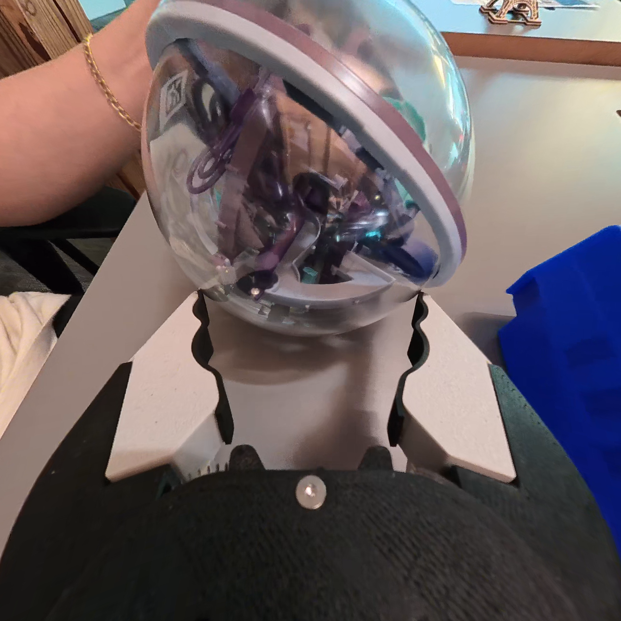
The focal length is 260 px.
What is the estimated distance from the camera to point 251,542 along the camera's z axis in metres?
0.043

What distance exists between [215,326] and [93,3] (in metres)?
4.190

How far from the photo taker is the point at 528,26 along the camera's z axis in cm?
45.3

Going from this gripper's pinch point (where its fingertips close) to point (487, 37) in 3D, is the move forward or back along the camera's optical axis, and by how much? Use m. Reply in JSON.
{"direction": "forward", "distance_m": 0.278}

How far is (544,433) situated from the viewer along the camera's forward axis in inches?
2.53

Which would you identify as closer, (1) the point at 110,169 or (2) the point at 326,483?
(2) the point at 326,483

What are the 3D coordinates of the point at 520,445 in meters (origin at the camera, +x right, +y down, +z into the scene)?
(0.049, 0.032, 0.061)

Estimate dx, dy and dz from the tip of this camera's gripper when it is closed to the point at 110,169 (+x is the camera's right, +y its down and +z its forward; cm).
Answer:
(-21.4, -13.6, 12.6)

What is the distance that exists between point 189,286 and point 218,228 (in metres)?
0.132

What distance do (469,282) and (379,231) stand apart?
0.567 ft

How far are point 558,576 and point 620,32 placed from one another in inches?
32.23

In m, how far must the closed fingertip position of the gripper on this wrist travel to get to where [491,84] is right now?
0.493

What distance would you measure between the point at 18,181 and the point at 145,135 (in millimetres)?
273

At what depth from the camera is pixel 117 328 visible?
0.191 metres

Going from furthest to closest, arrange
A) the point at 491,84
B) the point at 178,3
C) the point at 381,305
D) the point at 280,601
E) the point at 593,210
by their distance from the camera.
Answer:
the point at 491,84 → the point at 593,210 → the point at 381,305 → the point at 178,3 → the point at 280,601

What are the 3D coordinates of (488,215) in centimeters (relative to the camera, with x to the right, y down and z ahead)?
(17.7, -9.4, 25.9)

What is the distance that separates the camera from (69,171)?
26.1cm

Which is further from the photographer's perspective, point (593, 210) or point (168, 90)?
point (593, 210)

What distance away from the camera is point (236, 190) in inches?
3.41

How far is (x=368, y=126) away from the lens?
0.067m

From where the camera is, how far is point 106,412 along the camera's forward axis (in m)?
0.068

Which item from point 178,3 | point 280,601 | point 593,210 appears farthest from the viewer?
point 593,210

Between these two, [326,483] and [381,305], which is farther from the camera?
[381,305]

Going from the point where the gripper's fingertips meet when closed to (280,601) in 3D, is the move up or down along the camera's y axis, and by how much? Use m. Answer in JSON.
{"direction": "down", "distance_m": 0.057}

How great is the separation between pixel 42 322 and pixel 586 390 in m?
0.389

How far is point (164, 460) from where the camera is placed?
0.059 metres

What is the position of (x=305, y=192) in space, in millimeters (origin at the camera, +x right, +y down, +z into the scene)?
(-2, -37, 82)
